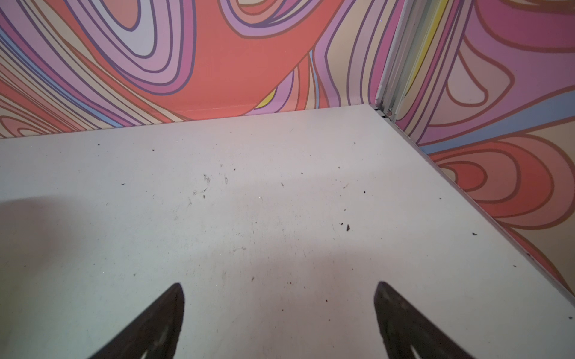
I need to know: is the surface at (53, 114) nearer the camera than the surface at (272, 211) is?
no

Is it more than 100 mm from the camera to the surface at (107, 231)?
yes

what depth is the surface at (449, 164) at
about 318 mm

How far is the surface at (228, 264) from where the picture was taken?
about 187 mm

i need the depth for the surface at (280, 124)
about 355 mm

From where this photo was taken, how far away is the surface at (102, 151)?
about 318 mm

